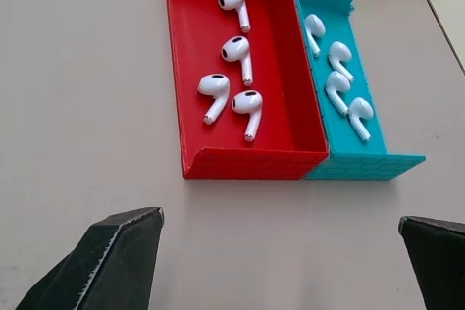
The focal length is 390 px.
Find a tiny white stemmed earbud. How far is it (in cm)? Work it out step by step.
Position in the image: (214, 84)
Edge pixels: (213, 75), (213, 122)
Span in pixels = 122 - 75 = 47 px
Physical span: about 2.7 cm
Distance from the camera = focal length * physical span / span in pixels = 390 * 2.7 / 47 = 22.4 cm
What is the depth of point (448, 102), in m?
0.33
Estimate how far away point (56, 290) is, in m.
0.06
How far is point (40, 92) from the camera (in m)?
0.19
